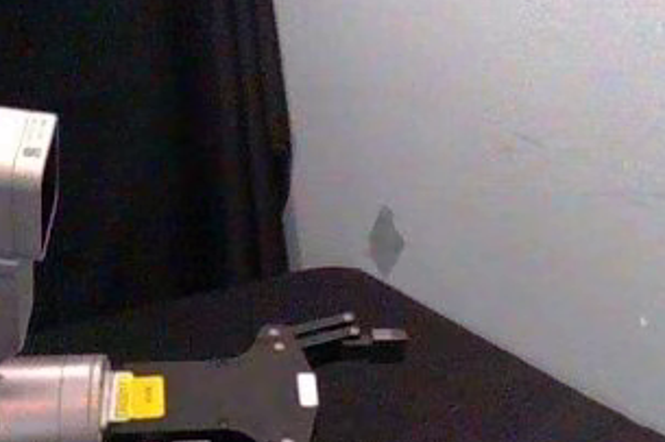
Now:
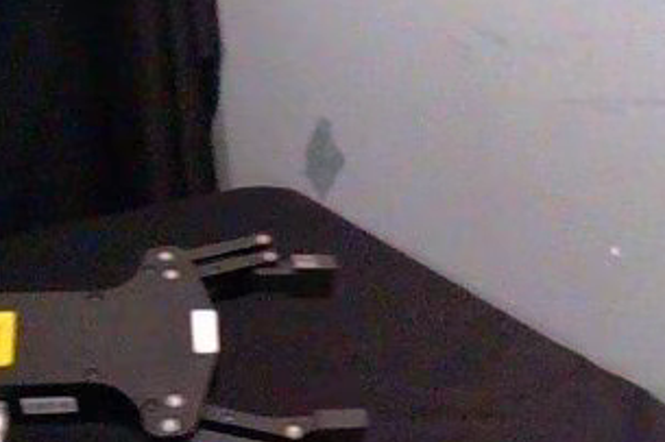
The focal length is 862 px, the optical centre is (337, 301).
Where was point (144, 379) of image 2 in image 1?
[264, 426]
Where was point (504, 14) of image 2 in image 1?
[540, 121]
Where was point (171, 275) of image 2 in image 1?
[278, 347]
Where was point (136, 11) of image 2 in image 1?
[217, 115]
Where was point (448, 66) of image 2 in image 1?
[493, 163]
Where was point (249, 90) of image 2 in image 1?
[317, 180]
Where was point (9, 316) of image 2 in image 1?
[159, 379]
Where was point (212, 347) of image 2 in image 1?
[313, 401]
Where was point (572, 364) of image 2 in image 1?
[609, 419]
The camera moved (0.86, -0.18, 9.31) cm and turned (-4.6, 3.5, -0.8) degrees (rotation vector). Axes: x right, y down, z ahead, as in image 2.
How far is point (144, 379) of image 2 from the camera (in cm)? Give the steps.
Same point in image 1: (264, 426)
Lens distortion: small
With the camera's turn undone = (264, 426) rotated by (4.6, -3.5, 0.8) degrees = (210, 355)
Parallax in x = 210 - 144 = 66 px
Pixels from centre = 210 - 337 = -127 px
Depth = (focal length * move right - pixels from centre * move ahead) / parallax = (862 * 0.86 - (-127) * 9.31) / 66 = (741.32 - (-1182.37)) / 66 = 1923.69 / 66 = 29.1 cm
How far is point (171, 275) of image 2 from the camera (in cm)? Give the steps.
Same point in image 1: (278, 347)
Lens distortion: small
With the camera's turn undone = (278, 347) rotated by (4.6, -3.5, 0.8) degrees = (225, 277)
Parallax in x = 225 - 171 = 54 px
Pixels from centre = 225 - 337 = -112 px
Depth = (focal length * move right - pixels from centre * move ahead) / parallax = (862 * 0.86 - (-112) * 9.31) / 54 = (741.32 - (-1042.72)) / 54 = 1784.04 / 54 = 33.0 cm
